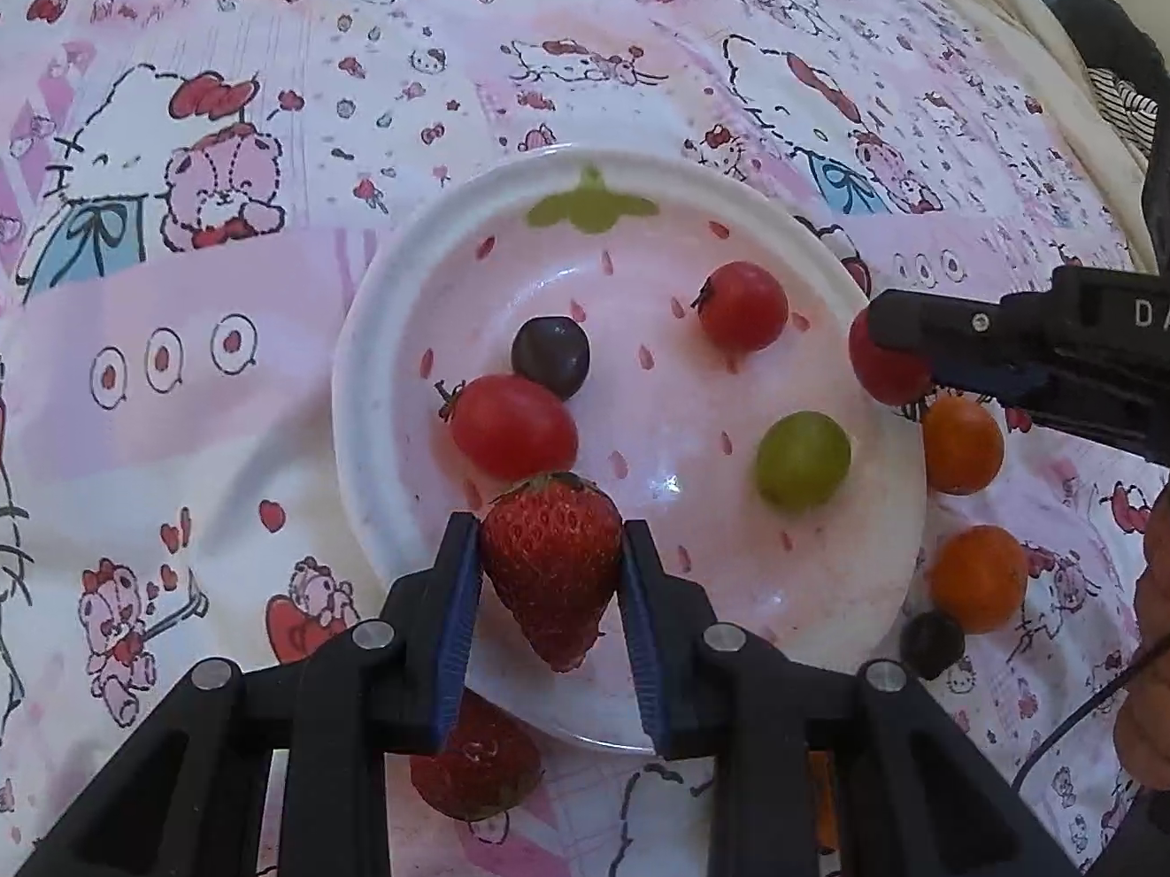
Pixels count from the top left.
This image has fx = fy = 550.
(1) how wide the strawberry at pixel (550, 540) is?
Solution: Close to 3.1 centimetres.
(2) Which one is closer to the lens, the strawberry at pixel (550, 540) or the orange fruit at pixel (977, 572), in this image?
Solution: Going with the strawberry.
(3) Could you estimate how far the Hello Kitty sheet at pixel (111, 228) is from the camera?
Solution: Close to 13.0 centimetres.
